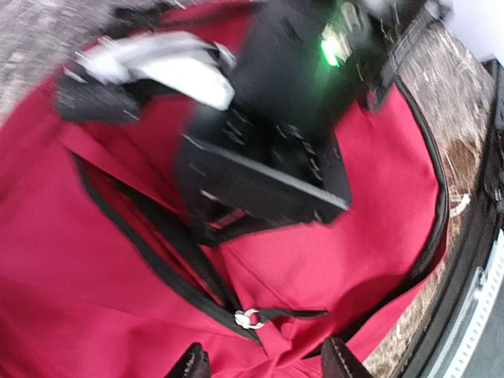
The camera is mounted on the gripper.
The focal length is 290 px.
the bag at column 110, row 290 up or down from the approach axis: down
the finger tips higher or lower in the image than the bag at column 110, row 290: lower
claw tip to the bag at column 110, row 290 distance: 13.1 cm
